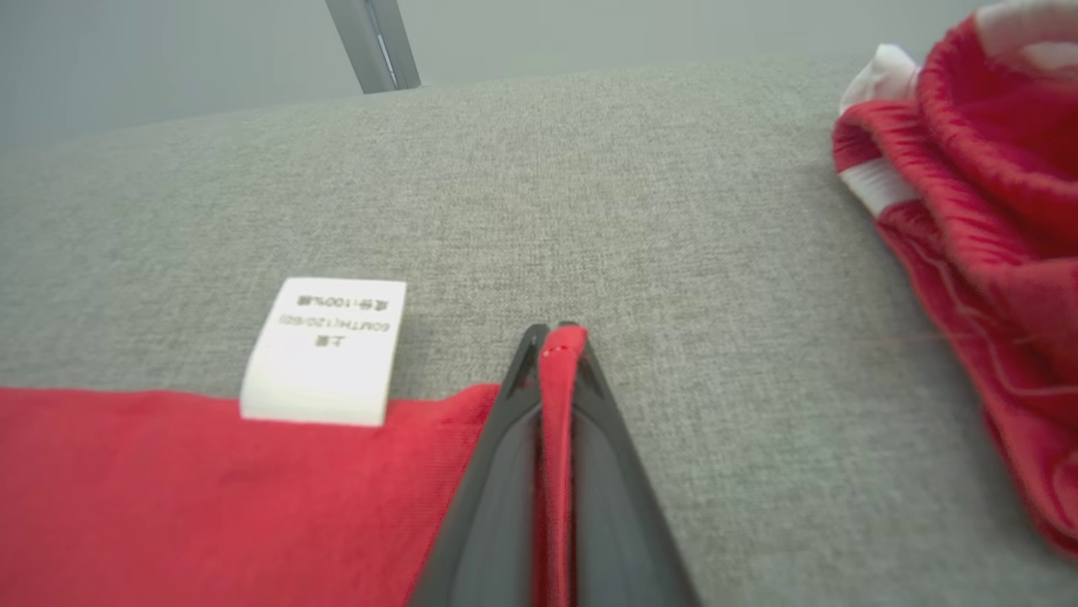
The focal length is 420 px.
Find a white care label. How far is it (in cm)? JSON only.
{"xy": [320, 365], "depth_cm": 8.5}
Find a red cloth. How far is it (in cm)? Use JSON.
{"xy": [979, 140], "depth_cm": 8.3}
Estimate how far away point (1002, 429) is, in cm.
6.8
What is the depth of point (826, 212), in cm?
11.9
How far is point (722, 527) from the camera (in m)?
0.07
